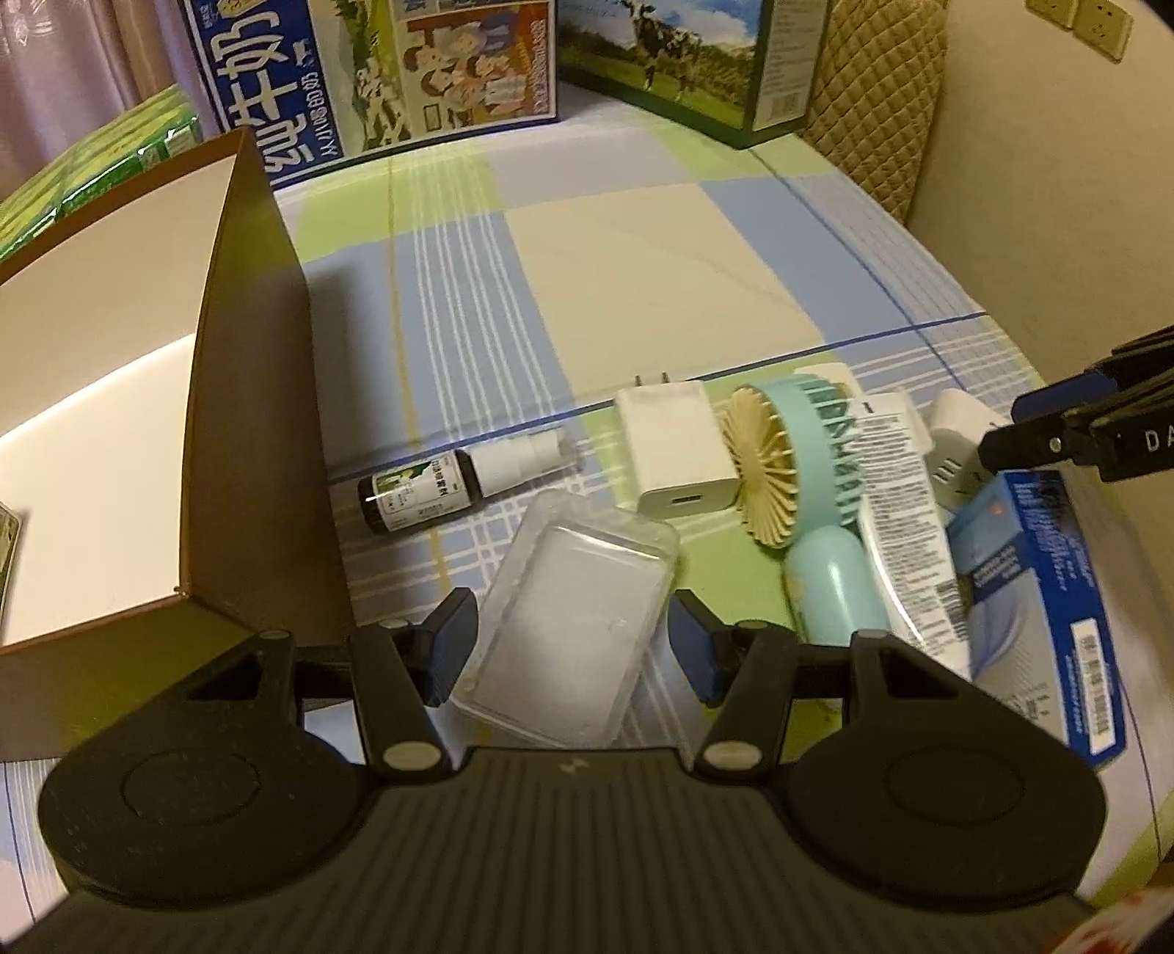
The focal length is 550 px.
**Which has fewer pixel columns between it and the image's left edge: the white tube or the dark spray bottle at x=447, y=483?**
the dark spray bottle

**If the white charger and the dark spray bottle at x=447, y=483 were packed into a tray keeping their left-to-right order from the photo, which end would the dark spray bottle at x=447, y=483 go in, right or left?**
left

**Were the white charger and the white tube swapped, would the camera then see the white charger to the left or right of the white tube?**
right

